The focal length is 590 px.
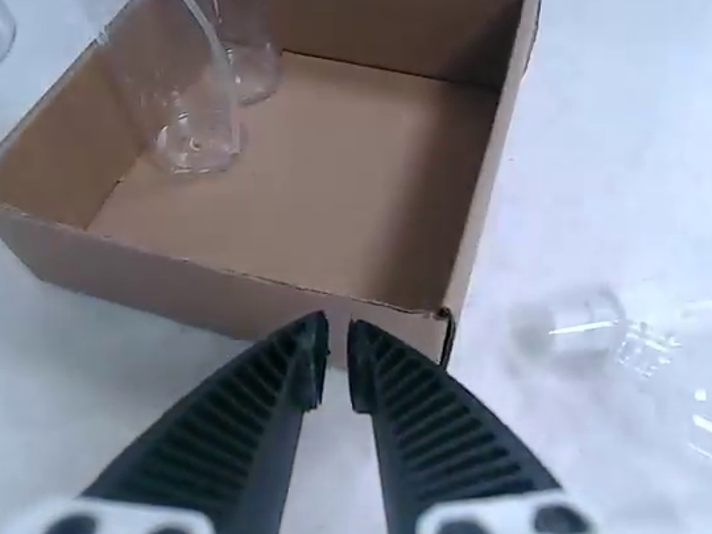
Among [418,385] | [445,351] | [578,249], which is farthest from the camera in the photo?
[578,249]

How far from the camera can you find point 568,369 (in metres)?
0.201

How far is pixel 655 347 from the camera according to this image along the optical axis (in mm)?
205

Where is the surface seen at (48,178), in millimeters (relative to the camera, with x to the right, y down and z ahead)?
(-110, -32, 215)

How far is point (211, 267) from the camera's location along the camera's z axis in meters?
0.172

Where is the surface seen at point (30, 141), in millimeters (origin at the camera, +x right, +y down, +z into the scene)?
(-111, -43, 206)

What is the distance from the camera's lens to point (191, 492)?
0.278ft

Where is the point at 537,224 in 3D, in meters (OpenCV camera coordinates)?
(0.072, -0.017, 0.234)

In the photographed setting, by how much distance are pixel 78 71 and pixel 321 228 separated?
0.106 m

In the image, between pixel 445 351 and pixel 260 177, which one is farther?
pixel 260 177

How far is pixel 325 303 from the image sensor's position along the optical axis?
164 millimetres

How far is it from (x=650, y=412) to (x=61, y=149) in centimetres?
22.3

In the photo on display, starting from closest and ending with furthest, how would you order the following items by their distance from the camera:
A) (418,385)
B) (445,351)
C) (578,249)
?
(418,385) < (445,351) < (578,249)

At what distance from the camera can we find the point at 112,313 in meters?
0.218

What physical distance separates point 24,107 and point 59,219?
88 millimetres

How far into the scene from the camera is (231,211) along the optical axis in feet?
0.787

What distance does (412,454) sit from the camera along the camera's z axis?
94mm

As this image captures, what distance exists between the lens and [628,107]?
26.9cm

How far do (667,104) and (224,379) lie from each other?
0.249 m

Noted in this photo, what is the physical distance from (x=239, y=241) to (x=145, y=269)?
5.1cm

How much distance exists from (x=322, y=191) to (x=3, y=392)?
134mm

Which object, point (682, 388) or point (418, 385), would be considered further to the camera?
point (682, 388)
